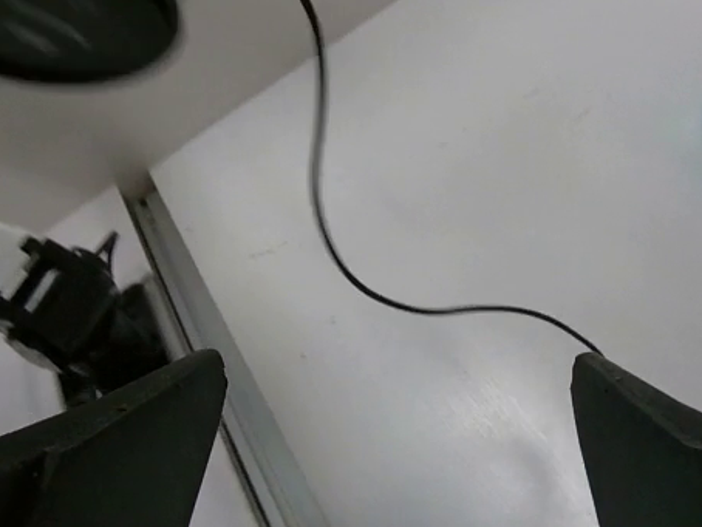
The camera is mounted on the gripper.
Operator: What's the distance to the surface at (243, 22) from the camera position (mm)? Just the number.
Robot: 745
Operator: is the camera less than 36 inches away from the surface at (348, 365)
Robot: yes
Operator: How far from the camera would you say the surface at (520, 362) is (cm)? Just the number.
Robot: 42.6
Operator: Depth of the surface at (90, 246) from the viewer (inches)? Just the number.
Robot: 28.4
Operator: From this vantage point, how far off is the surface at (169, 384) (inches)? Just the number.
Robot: 4.8
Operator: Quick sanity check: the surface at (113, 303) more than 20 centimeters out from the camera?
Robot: yes
